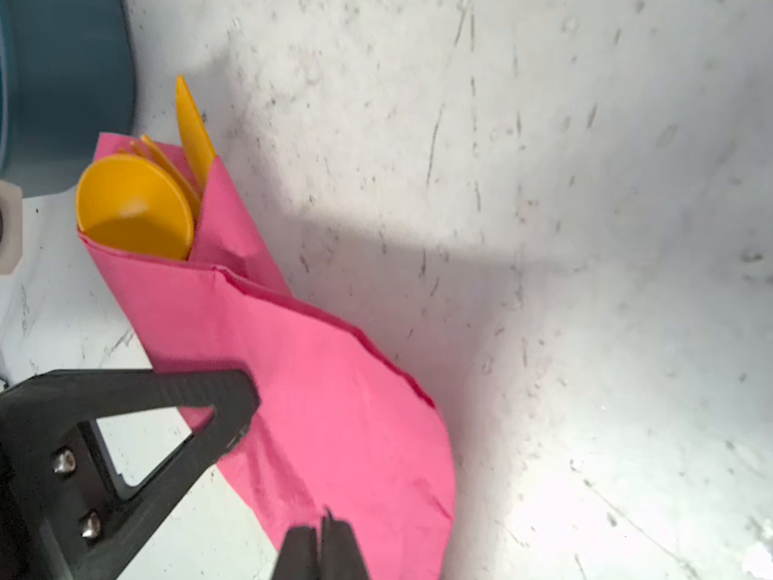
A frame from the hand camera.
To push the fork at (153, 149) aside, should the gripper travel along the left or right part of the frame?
left

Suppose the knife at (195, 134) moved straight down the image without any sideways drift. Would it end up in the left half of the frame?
yes

